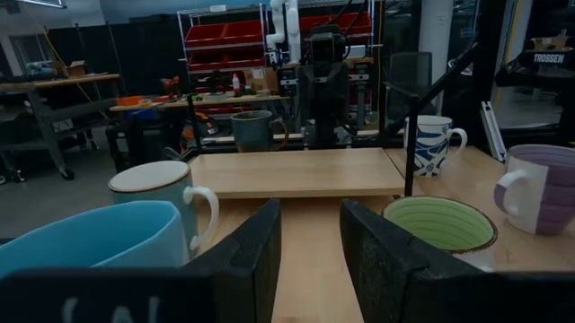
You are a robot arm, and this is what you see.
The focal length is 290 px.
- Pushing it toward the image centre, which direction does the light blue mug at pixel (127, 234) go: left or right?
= right
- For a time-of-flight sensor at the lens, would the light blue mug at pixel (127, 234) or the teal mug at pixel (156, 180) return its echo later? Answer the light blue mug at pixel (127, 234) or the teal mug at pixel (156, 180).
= the teal mug
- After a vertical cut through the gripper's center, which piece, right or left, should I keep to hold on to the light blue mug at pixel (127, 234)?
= left
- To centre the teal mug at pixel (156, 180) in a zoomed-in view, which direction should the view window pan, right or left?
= left
